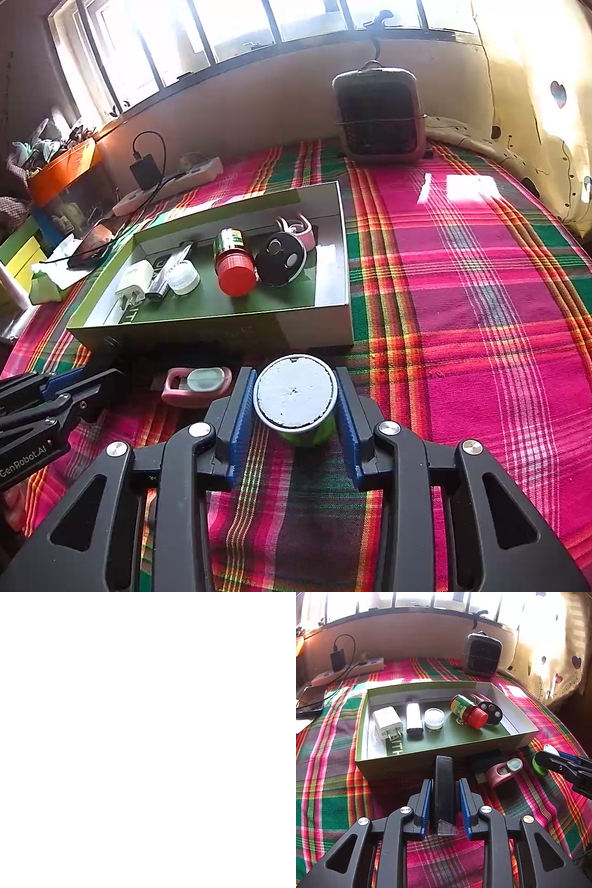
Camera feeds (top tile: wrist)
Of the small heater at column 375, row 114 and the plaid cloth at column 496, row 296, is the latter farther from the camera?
No.
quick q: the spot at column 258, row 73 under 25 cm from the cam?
No.
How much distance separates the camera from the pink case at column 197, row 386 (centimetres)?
13.9 cm.
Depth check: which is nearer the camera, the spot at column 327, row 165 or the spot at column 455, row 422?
The spot at column 455, row 422.
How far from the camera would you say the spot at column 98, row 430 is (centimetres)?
15.3 cm.
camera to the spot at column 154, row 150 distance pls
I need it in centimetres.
54.7 cm.
